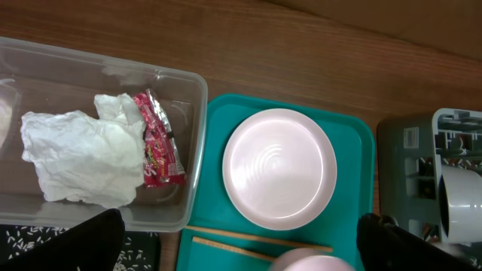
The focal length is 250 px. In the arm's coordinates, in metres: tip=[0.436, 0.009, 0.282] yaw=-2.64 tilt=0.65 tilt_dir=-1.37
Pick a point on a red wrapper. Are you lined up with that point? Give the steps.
Red wrapper: pixel (163, 166)
Where the gripper would land, going straight down: (199, 187)
Error right in the image ≈ -0.053 m
Error up in the image ≈ 0.029 m
Image right, in the arm's axes = (cos(yaw), sin(yaw)) = (cos(-2.64), sin(-2.64)) = (-0.877, -0.481)
Image up, in the arm's axes = (-sin(yaw), cos(yaw)) = (0.481, -0.877)
Move = error right × image right + error up × image up = -0.053 × (-0.877, -0.481) + 0.029 × (0.481, -0.877) = (0.060, 0.000) m
Goal = tip + move = (0.436, 0.009) + (0.060, 0.000) = (0.496, 0.009) m
Distance to move = √(0.060² + 0.000²) = 0.060 m
Lined up (within 0.02 m)? 0.060 ≥ 0.02, so no
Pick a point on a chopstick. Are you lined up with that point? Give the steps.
Chopstick: pixel (250, 237)
Where the gripper would land, going straight down: (199, 187)
Error right in the image ≈ 0.080 m
Error up in the image ≈ -0.076 m
Image right, in the arm's axes = (cos(yaw), sin(yaw)) = (cos(-2.64), sin(-2.64)) = (-0.877, -0.481)
Image up, in the arm's axes = (-sin(yaw), cos(yaw)) = (0.481, -0.877)
Move = error right × image right + error up × image up = 0.080 × (-0.877, -0.481) + (-0.076) × (0.481, -0.877) = (-0.107, 0.028) m
Goal = tip + move = (0.436, 0.009) + (-0.107, 0.028) = (0.329, 0.037) m
Distance to move = √((-0.107)² + 0.028²) = 0.111 m
Lined up (within 0.02 m)? 0.111 ≥ 0.02, so no
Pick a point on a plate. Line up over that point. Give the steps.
Plate: pixel (279, 159)
Where the gripper would land, going straight down: (199, 187)
Error right in the image ≈ 0.127 m
Error up in the image ≈ 0.046 m
Image right, in the arm's axes = (cos(yaw), sin(yaw)) = (cos(-2.64), sin(-2.64)) = (-0.877, -0.481)
Image up, in the arm's axes = (-sin(yaw), cos(yaw)) = (0.481, -0.877)
Move = error right × image right + error up × image up = 0.127 × (-0.877, -0.481) + 0.046 × (0.481, -0.877) = (-0.089, -0.101) m
Goal = tip + move = (0.436, 0.009) + (-0.089, -0.101) = (0.347, -0.092) m
Distance to move = √((-0.089)² + (-0.101)²) = 0.135 m
Already lined up (within 0.02 m)? 0.135 ≥ 0.02, so no
